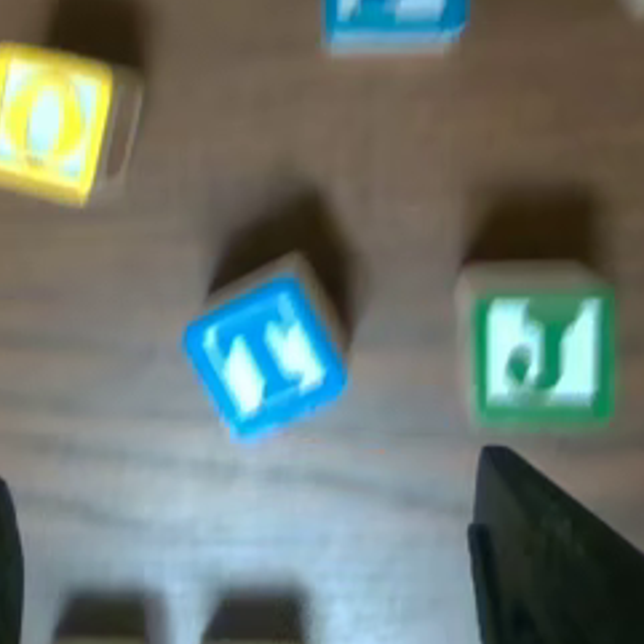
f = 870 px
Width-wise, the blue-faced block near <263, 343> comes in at 1.3 inches.
